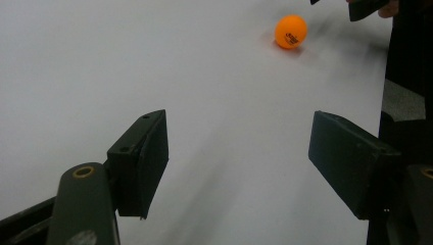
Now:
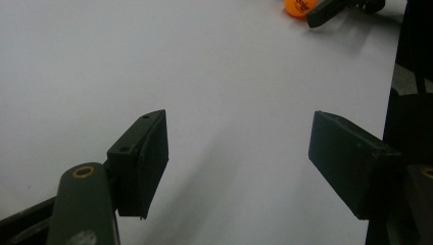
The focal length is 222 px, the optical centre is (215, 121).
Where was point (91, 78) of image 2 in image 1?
[85, 119]
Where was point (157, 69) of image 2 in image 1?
[151, 108]
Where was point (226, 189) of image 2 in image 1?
[219, 235]
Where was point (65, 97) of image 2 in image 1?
[58, 141]
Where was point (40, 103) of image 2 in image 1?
[32, 149]
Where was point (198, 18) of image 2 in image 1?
[191, 53]
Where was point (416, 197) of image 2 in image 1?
on the gripper
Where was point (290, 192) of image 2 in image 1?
[284, 236]
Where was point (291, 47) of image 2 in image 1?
[282, 79]
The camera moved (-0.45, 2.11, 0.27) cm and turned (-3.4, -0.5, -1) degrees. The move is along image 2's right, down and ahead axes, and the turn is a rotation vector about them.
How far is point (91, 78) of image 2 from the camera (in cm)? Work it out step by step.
In image 1: (85, 119)
Lens distortion: small
Without the rotation = (85, 119) rotated by (3.4, 0.5, 1) degrees = (87, 104)
Disparity in y = 104 - 78 = 26 px
Pixels from centre = 104 - 121 = -17 px
Depth = (focal length * move down - pixels from centre * move ahead) / disparity = (222 * 2.11 - (-17) * 0.27) / 26 = (468.42 - (-4.59)) / 26 = 473.01 / 26 = 18.2 cm
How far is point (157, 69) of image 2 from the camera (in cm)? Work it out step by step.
In image 1: (151, 108)
Lens distortion: small
Without the rotation = (151, 108) rotated by (3.4, 0.5, 1) degrees = (153, 94)
Disparity in y = 94 - 69 = 25 px
Pixels from centre = 94 - 121 = -27 px
Depth = (focal length * move down - pixels from centre * move ahead) / disparity = (222 * 2.11 - (-27) * 0.27) / 25 = (468.42 - (-7.29)) / 25 = 475.71 / 25 = 19.0 cm
